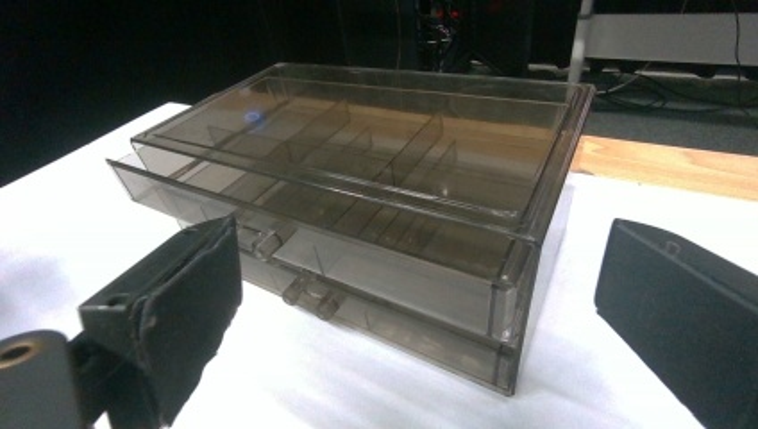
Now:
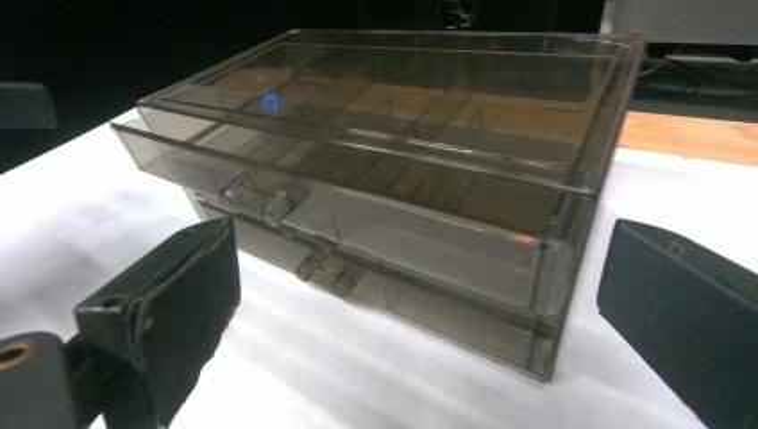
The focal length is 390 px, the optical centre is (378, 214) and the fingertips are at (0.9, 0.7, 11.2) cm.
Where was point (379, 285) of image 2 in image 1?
[360, 308]
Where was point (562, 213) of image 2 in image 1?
[511, 257]
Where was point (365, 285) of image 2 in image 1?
[347, 308]
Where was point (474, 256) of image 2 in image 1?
[439, 292]
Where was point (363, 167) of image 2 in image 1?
[341, 208]
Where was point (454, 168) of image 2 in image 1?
[419, 214]
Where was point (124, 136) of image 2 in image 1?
[119, 171]
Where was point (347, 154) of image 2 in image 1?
[326, 196]
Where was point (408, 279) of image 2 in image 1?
[386, 304]
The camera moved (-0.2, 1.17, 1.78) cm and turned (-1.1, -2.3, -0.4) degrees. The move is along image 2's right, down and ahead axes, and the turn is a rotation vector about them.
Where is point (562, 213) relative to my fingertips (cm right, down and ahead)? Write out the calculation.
Match in image 1: (511, 257)
Lens distortion: small
With the camera's turn undone = (511, 257) rotated by (1.1, 2.3, 0.4) degrees = (528, 251)
Parallax in y = 251 − 213 = 38 px
Pixels from centre = 251 − 214 = 37 px
Depth = (focal length × move down − pixels from centre × move ahead) ÷ parallax = (390 × 1.17 − 37 × 1.78) ÷ 38 = (456.3 − 65.86) ÷ 38 = 390.44 ÷ 38 = 10.3 cm
Right of the camera = (x − centre x) × depth ÷ focal length = (562 − 378) × 10.3 ÷ 390 = 4.9 cm
Down from the camera = (y − centre y) × depth ÷ focal length = (213 − 214) × 10.3 ÷ 390 = 0.0 cm
Offset = (right, down, depth) − fingertips = (4.9, 0.0, 10.3) − (0.9, 0.7, 11.2) = (4.0, -0.7, -0.9) cm
Is that point where the fingertips would close? maybe
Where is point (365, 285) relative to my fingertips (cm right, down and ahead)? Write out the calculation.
Match in image 1: (347, 308)
Lens distortion: small
With the camera's turn undone = (347, 308) rotated by (1.1, 2.3, 0.4) degrees = (362, 300)
Parallax in y = 300 − 285 = 15 px
Pixels from centre = 300 − 214 = 86 px
Depth = (focal length × move down − pixels from centre × move ahead) ÷ parallax = (390 × 1.17 − 86 × 1.78) ÷ 15 = (456.3 − 153.08) ÷ 15 = 303.22 ÷ 15 = 20.2 cm
Right of the camera = (x − centre x) × depth ÷ focal length = (365 − 378) × 20.2 ÷ 390 = -0.7 cm
Down from the camera = (y − centre y) × depth ÷ focal length = (285 − 214) × 20.2 ÷ 390 = 3.7 cm
Offset = (right, down, depth) − fingertips = (-0.7, 3.7, 20.2) − (0.9, 0.7, 11.2) = (-1.6, 3.0, 9.0) cm
Is that point where the fingertips would close? no
